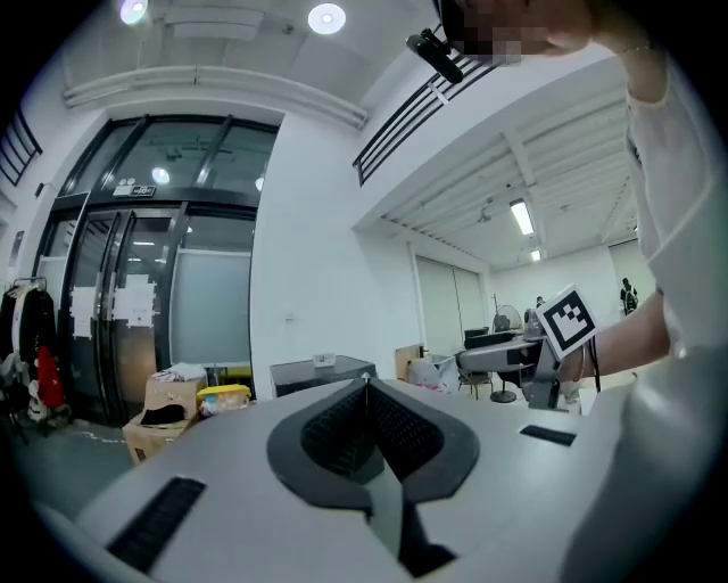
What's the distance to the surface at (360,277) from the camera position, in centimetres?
216.4 cm.

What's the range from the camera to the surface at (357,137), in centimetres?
276.1 cm from the camera.

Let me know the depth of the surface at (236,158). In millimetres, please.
Roughly 1814 mm from the viewpoint.

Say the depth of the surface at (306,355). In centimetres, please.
Close to 163.5 cm.

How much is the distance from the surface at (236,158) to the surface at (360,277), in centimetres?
roughly 262.0 cm

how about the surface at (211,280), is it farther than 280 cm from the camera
no

